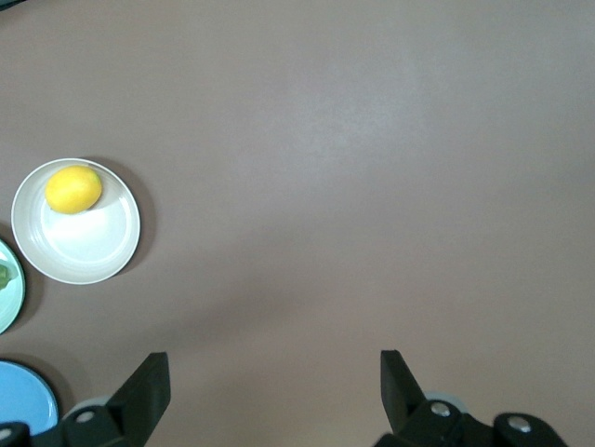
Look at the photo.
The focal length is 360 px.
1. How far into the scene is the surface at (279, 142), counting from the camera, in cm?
around 57.3 centimeters
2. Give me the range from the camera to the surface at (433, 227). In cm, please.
around 59.3 centimeters
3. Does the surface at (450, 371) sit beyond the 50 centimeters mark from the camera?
yes
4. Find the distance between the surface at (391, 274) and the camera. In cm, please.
around 60.1 centimeters
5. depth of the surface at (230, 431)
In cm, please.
around 63.3 centimeters
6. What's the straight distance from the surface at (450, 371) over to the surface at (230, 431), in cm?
around 40.2 centimeters
